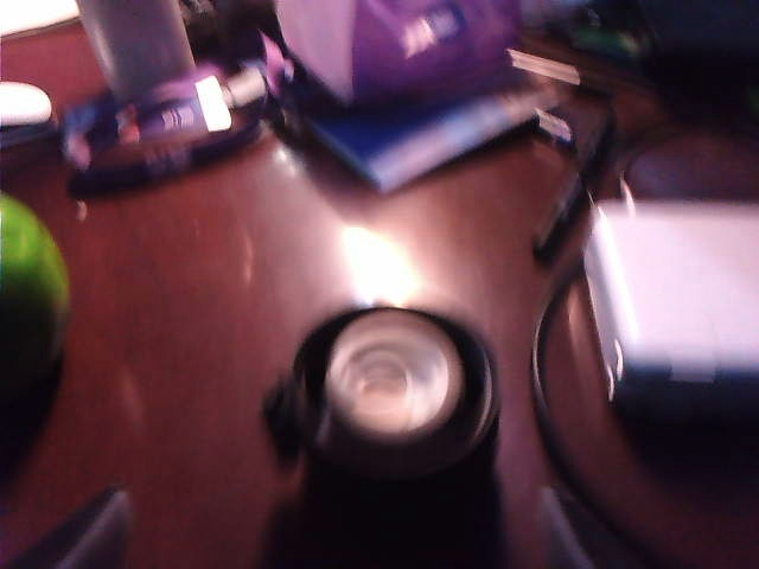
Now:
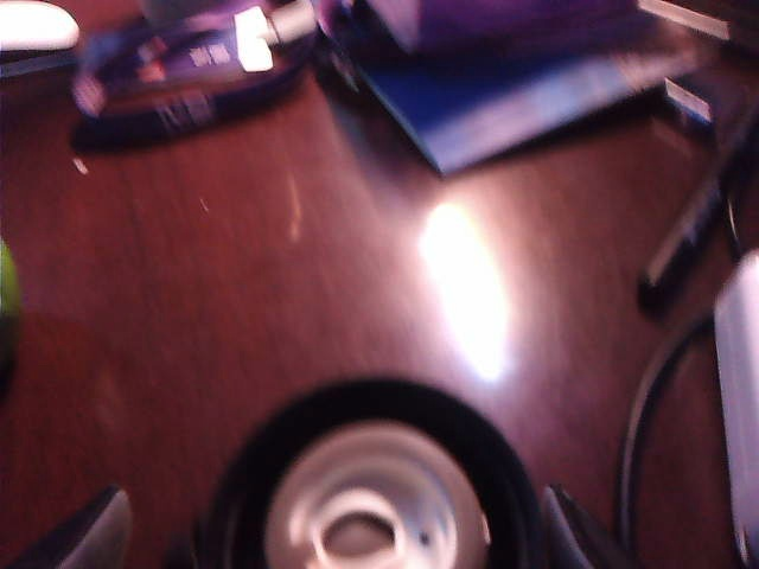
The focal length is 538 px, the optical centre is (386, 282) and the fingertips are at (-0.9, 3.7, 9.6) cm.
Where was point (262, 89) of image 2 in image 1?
[227, 141]
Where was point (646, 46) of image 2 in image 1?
[521, 89]
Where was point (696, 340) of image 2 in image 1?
[575, 279]
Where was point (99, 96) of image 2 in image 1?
[86, 155]
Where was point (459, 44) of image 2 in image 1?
[384, 96]
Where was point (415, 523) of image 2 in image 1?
[417, 371]
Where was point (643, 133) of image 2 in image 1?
[526, 155]
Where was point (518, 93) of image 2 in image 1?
[431, 126]
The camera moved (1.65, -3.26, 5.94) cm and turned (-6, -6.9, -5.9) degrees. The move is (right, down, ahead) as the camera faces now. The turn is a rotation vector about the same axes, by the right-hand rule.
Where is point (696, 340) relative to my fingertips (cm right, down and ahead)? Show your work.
Same point in image 1: (575, 279)
Lens distortion: small
Corrected for the turn = (575, 279) rotated by (6, 6.9, 5.9) degrees = (655, 245)
Disparity in y = 245 - 340 = -95 px
Pixels from centre = 245 - 282 = -37 px
Depth = (focal length × move down - pixels from centre × move ahead) / disparity = (538 × (-3.26) - (-37) × 5.94) / (-95) = (-1753.88 - (-219.78)) / (-95) = -1534.1 / (-95) = 16.1 cm
Right of the camera = (x - centre x) × depth / focal length = (696 - 386) × 16.1 / 538 = 9.3 cm
Down from the camera = (y - centre y) × depth / focal length = (340 - 282) × 16.1 / 538 = 1.7 cm
From the fingertips = (right, down, depth) - fingertips = (9.3, 1.7, 16.1) - (-0.9, 3.7, 9.6) = (10.2, -2.0, 6.5) cm
Would closing now pinch that exact spot? no
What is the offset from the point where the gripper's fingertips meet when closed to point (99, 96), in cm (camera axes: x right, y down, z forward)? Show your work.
Same point in image 1: (86, 155)
Lens distortion: small
Corrected for the turn = (86, 155) rotated by (6, 6.9, 5.9) degrees = (175, 76)
Disparity in x = 175 - 99 = 76 px
Pixels from centre = 175 - 386 = -211 px
Depth = (focal length × move right - pixels from centre × move ahead) / disparity = (538 × 1.65 - (-211) × 5.94) / 76 = (887.7 - (-1253.34)) / 76 = 2141.04 / 76 = 28.2 cm
Right of the camera ≈ -14.9 cm
Down from the camera ≈ -9.7 cm
From the fingertips = (right, down, depth) - fingertips = (-14.9, -9.7, 28.2) - (-0.9, 3.7, 9.6) = (-14.0, -13.4, 18.6) cm
Would closing now pinch that exact spot? no
